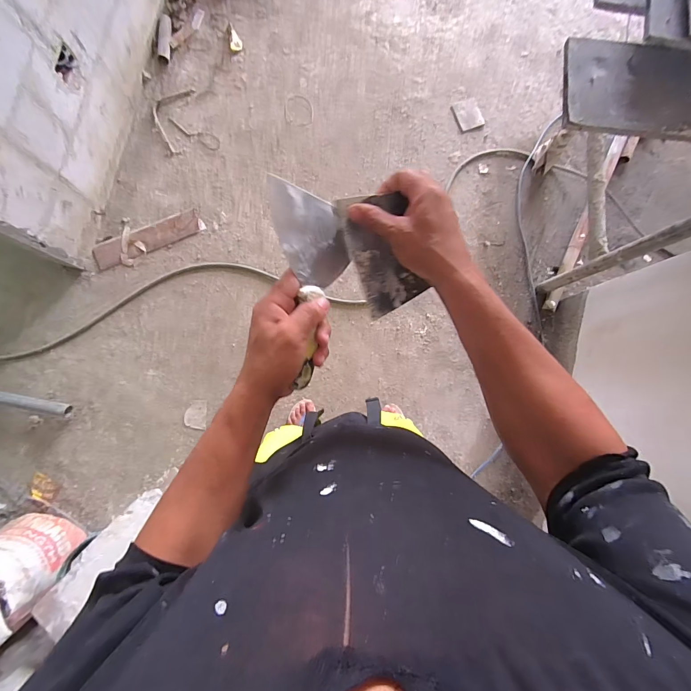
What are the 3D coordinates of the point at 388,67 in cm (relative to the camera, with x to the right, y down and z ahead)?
(19.6, -127.9, 158.3)

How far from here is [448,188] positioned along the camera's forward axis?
5.138 feet

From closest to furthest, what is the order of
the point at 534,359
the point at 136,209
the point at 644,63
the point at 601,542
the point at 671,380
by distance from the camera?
the point at 601,542 → the point at 534,359 → the point at 644,63 → the point at 671,380 → the point at 136,209

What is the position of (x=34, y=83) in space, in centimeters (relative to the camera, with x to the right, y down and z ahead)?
(-96.1, -81.0, 106.1)

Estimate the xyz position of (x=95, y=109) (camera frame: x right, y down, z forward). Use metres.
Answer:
(-0.949, -0.893, 1.304)

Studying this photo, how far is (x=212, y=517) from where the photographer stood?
330 mm

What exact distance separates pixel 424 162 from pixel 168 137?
1.133m

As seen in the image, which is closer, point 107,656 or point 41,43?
point 107,656

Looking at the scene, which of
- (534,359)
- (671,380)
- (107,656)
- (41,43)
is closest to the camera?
(107,656)

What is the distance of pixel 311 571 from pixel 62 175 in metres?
1.598

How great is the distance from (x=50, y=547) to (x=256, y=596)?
144.9 cm

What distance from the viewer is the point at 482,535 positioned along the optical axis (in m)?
0.224

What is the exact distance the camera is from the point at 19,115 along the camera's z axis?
103.0cm

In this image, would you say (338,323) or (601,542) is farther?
(338,323)

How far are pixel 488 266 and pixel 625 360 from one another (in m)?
0.634

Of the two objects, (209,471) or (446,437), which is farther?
(446,437)

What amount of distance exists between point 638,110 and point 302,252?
2.694 ft

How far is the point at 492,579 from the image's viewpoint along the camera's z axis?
192mm

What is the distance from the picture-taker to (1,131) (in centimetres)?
99.5

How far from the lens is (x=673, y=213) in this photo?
154.7 centimetres

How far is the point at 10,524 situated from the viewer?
1203 millimetres

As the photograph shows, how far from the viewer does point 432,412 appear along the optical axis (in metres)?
1.441

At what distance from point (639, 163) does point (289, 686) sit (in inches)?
84.47
